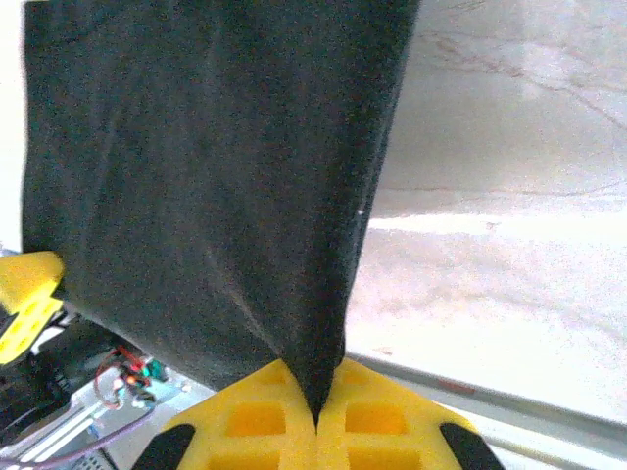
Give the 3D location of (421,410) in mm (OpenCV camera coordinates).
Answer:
(19, 30, 66)

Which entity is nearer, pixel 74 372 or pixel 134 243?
pixel 134 243

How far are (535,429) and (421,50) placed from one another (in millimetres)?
168

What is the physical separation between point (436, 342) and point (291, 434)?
5.49 inches

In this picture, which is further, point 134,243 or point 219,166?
point 134,243

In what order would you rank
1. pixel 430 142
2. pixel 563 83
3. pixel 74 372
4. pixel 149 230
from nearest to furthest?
1. pixel 563 83
2. pixel 430 142
3. pixel 149 230
4. pixel 74 372

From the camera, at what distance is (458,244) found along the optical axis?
0.156 metres

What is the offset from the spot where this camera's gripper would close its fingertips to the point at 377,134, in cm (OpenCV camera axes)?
(2.5, -7.4, 5.5)

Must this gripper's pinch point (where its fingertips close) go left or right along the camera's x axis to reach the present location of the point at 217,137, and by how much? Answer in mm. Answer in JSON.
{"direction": "left", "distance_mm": 46}

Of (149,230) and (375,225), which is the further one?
(149,230)

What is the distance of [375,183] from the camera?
16.0 centimetres

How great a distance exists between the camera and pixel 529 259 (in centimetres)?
14.2

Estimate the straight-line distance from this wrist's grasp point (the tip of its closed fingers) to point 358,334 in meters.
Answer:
0.123

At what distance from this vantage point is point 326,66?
145 millimetres

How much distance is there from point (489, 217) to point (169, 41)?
0.556ft

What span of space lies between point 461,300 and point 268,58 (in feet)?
0.431

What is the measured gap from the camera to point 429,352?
0.617ft

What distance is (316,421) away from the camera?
6.4cm

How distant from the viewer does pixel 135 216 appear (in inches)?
8.44

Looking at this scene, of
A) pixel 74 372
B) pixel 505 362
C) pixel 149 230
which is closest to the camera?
pixel 505 362

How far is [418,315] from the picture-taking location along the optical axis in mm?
182

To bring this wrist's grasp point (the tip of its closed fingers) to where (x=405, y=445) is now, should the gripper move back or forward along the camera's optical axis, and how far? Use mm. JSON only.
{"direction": "back", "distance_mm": 35}

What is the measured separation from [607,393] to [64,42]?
1.086 feet

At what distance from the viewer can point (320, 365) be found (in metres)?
0.084

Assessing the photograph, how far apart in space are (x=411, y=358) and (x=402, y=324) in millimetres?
21

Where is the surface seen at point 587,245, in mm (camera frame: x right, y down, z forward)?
(94, 3, 129)

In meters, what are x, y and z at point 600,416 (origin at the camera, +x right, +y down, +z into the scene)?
(0.116, 0.072, 0.152)
